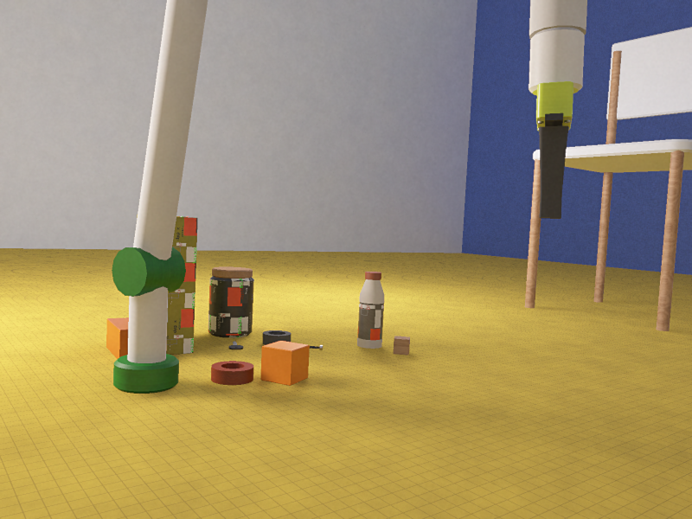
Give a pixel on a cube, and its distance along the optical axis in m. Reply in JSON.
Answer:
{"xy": [401, 345], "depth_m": 1.024}

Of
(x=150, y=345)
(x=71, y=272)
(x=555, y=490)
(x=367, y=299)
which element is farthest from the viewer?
(x=71, y=272)

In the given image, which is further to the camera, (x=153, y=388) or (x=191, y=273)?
(x=191, y=273)

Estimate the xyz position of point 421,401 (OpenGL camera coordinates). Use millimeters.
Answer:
(97, -183, -758)

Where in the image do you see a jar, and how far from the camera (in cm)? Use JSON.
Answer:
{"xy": [231, 302], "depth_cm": 108.4}

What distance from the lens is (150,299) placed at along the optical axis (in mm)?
741

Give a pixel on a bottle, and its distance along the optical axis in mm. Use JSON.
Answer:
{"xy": [371, 312], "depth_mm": 1059}

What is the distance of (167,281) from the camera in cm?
75.0

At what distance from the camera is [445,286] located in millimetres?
2216

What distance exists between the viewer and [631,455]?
0.609 metres

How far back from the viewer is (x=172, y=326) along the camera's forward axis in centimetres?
93.9

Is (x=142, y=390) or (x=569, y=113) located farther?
(x=142, y=390)

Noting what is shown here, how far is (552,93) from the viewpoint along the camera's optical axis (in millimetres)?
487

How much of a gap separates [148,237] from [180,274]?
6.6 centimetres

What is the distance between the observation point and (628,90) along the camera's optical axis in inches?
74.34

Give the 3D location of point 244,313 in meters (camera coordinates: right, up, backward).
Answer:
(-0.189, -0.101, -1.098)

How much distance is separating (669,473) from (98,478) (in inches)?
20.65

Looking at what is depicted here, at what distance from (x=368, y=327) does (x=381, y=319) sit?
0.028 metres

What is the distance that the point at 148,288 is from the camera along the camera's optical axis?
0.729 meters

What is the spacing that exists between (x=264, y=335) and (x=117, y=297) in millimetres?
648
